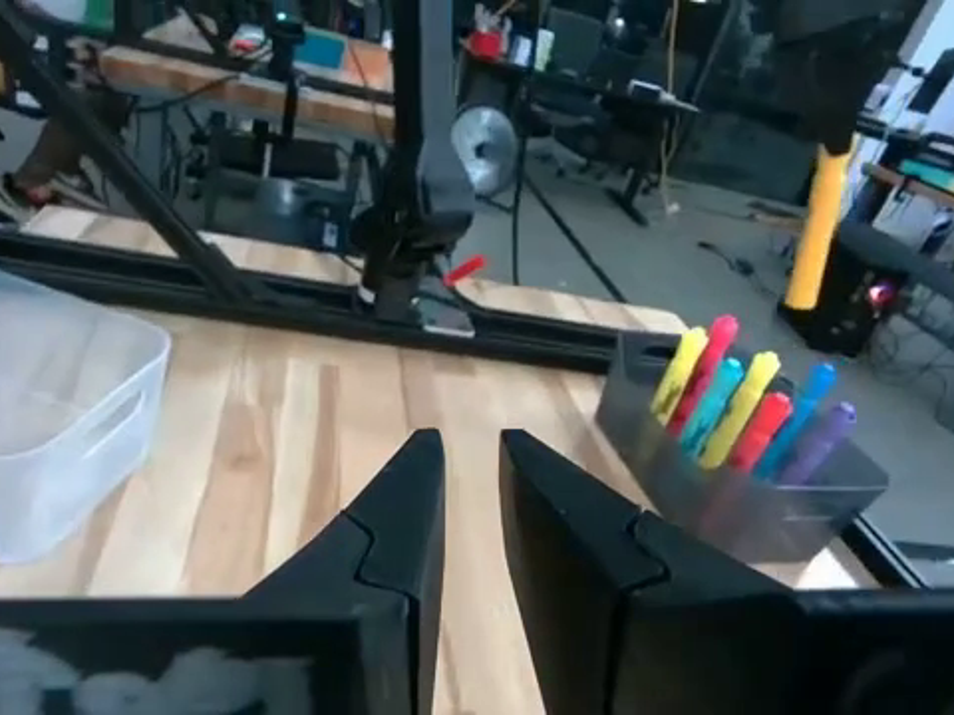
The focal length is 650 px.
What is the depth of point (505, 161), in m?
3.679
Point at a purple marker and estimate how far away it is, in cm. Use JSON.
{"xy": [831, 429], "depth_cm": 43.9}
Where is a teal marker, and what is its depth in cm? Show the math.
Location: (730, 374)
Edge pixels: (685, 452), (737, 361)
Size in the image = sqrt((737 - 685)^2 + (452 - 361)^2) = 105 px
True size ≈ 7.8 cm
Depth = focal length * true size / size in the image = 650 * 7.8 / 105 = 48.3 cm
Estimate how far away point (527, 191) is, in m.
4.381
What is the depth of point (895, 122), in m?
3.803
